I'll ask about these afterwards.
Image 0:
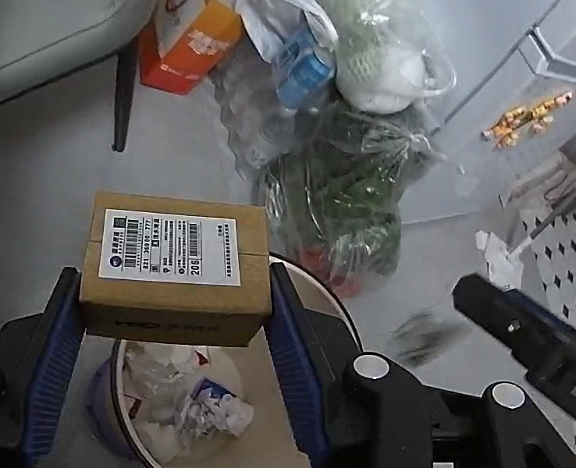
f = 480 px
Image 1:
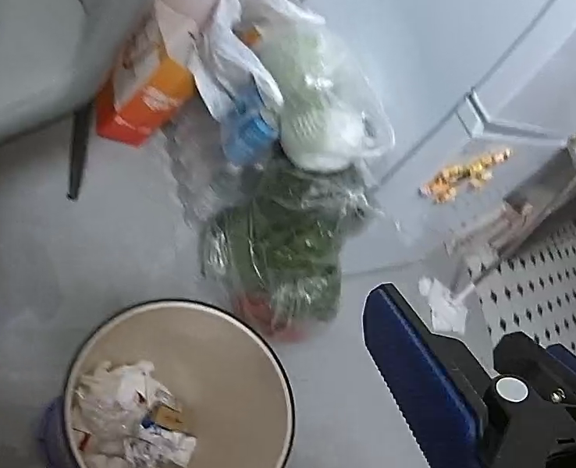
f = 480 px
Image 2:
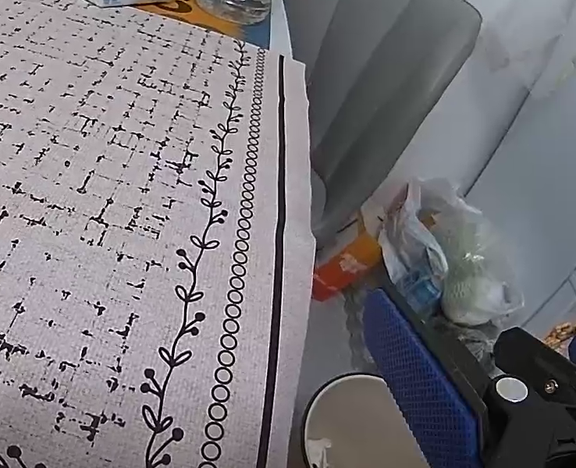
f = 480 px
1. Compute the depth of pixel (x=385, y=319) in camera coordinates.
It's 11.6 cm away.
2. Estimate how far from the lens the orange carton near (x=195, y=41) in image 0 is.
Around 87.2 cm.
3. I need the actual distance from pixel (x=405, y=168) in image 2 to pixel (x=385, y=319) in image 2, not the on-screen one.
130.3 cm or so.
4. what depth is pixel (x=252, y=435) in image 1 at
54.8 cm from the camera.
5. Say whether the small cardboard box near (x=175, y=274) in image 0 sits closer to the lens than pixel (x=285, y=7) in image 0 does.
Yep.
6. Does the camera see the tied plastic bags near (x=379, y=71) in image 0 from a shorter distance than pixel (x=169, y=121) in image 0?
Yep.
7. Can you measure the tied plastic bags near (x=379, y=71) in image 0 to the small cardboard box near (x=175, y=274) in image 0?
Estimated: 68.5 cm.
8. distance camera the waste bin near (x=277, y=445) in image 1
It's 49.6 cm away.
